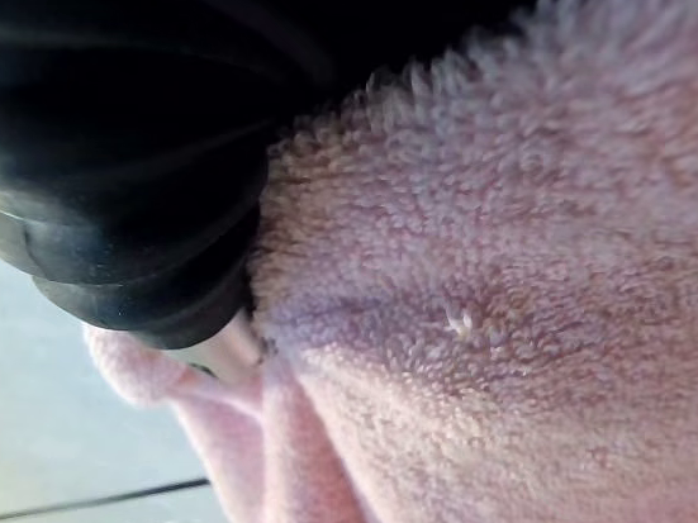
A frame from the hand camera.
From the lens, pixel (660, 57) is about 3.0 inches away.
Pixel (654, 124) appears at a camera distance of 3.2 inches.
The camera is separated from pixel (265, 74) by 2.6 inches.
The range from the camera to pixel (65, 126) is 1.7 inches.
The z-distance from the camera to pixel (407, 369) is 2.7 inches.
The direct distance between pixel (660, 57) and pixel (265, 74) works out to 2.9 inches.
